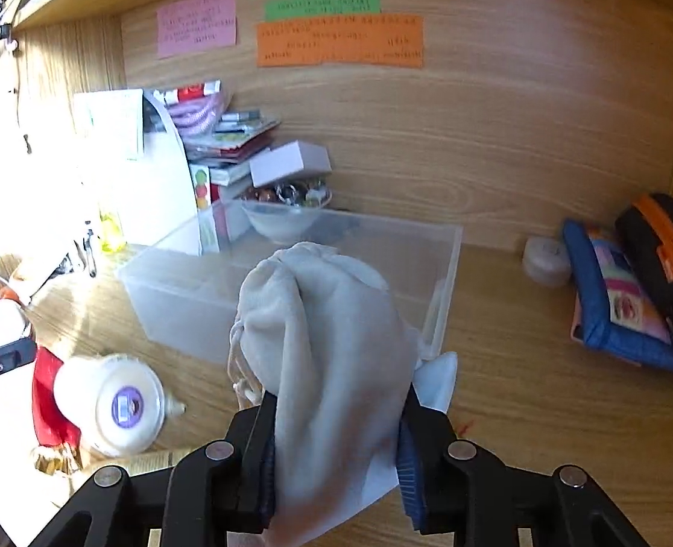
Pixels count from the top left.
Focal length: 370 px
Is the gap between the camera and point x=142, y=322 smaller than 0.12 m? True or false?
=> false
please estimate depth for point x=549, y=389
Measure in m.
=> around 0.246 m
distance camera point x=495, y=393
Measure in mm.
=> around 250 mm
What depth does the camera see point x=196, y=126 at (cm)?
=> around 38.6 cm
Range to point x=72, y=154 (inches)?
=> around 16.7 in
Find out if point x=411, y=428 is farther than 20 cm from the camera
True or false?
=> false
